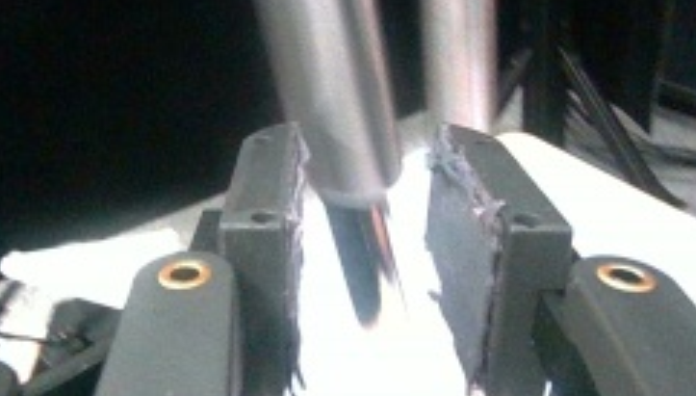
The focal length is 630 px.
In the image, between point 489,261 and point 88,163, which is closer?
point 489,261

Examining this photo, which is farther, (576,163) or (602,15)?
(602,15)

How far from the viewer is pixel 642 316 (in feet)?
0.22

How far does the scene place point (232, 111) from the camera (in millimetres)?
1311

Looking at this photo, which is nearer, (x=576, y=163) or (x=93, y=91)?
(x=576, y=163)

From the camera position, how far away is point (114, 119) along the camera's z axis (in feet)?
3.87

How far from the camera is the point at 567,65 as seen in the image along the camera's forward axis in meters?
1.50

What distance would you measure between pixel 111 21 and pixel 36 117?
22.2 centimetres

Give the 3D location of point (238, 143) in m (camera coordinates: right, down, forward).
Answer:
(-0.242, -0.121, 1.361)

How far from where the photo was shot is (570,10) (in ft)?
4.79

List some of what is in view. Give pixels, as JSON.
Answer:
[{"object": "handle", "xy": [330, 21]}]

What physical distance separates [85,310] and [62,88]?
3.015 feet

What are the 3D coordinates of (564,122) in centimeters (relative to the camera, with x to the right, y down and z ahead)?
(55.2, -19.5, 164.0)

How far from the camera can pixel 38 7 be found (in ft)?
3.27

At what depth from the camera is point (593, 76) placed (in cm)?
148.8

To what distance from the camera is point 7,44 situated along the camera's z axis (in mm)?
1002

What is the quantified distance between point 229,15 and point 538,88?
0.79 m

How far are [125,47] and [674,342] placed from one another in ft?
3.85
